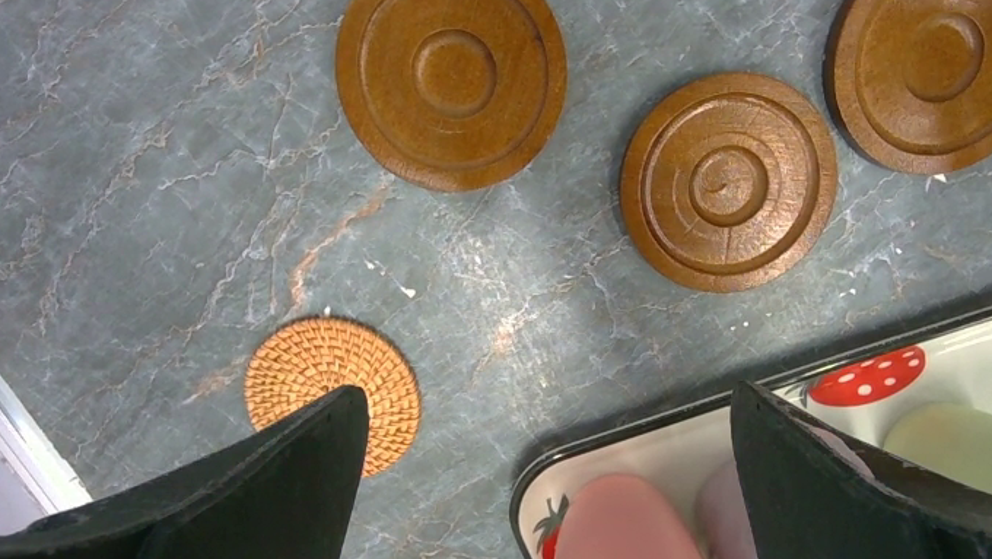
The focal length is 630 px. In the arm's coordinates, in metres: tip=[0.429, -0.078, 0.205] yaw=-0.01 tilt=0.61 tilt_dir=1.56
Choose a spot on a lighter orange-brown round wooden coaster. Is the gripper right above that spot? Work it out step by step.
Lighter orange-brown round wooden coaster: at (946, 29)
Going straight down, the gripper lands at: (548, 252)
Offset right in the picture ≈ 0.191 m
Offset up in the picture ≈ 0.109 m
Picture right, in the arm's axes = (cos(yaw), sin(yaw)) = (cos(-0.01), sin(-0.01)) = (1.000, -0.010)
Picture up, in the arm's axes = (-sin(yaw), cos(yaw)) = (0.010, 1.000)
Move = offset right × picture right + offset up × picture up = 0.191 × (1.000, -0.010) + 0.109 × (0.010, 1.000) = (0.192, 0.107) m
Goal = tip + move = (0.429, -0.078) + (0.192, 0.107) = (0.621, 0.029) m
Length of the move = √(0.192² + 0.107²) = 0.220 m
Lined up (within 0.02 m)? 0.220 ≥ 0.02, so no
